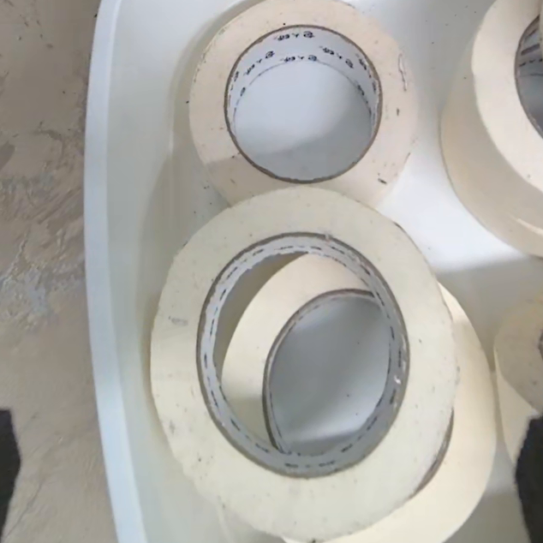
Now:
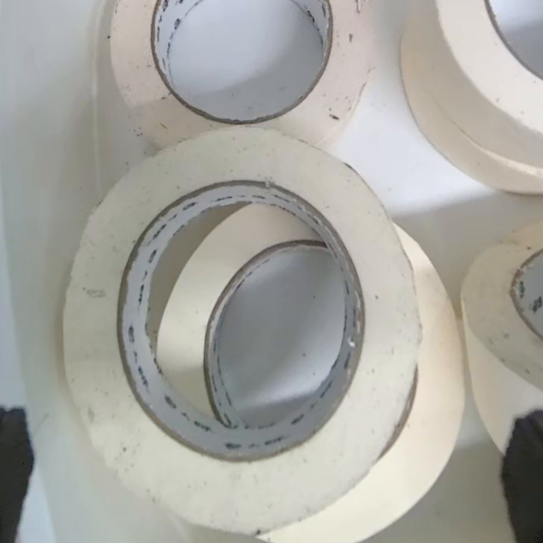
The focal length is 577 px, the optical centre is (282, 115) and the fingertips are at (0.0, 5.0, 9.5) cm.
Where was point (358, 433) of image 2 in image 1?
[402, 460]
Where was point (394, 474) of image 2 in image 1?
[431, 508]
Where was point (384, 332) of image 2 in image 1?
[426, 372]
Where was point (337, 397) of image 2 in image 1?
[383, 428]
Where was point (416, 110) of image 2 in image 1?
[454, 179]
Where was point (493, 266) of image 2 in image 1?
[523, 322]
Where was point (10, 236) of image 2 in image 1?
[112, 268]
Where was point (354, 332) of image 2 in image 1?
[399, 371]
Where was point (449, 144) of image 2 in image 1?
[484, 211]
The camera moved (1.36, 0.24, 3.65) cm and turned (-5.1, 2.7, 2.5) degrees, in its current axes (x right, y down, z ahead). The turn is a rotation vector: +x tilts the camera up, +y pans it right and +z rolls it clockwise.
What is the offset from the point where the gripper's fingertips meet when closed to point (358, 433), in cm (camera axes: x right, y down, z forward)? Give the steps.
Same point in image 1: (402, 460)
Lens distortion: small
With the camera's turn undone = (402, 460) rotated by (5.1, -2.7, -2.5) degrees = (382, 386)
Disparity in y = 386 − 433 = -47 px
Pixels from centre = 386 − 115 = 271 px
Depth = (focal length × move down − pixels from centre × move ahead) / disparity = (577 × 0.24 − 271 × 3.65) / (-47) = (138.48 − 989.15) / (-47) = -850.67 / (-47) = 18.1 cm
Right of the camera ≈ 2.4 cm
Down from the camera ≈ 9.4 cm
From the fingertips = (right, down, depth) − fingertips = (2.4, 9.4, 18.1) − (0.0, 5.0, 9.5) = (2.4, 4.4, 8.6) cm
Between the fingers? no
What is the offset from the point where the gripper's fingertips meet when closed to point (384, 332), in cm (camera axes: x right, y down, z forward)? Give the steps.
Same point in image 1: (426, 372)
Lens distortion: small, but non-square pixels can throw off triangulation
Estimated depth ≈ 18.1 cm
Right of the camera ≈ 3.2 cm
Down from the camera ≈ 6.4 cm
From the fingertips = (right, down, depth) − fingertips = (3.2, 6.4, 18.1) − (0.0, 5.0, 9.5) = (3.2, 1.4, 8.6) cm
Between the fingers? no
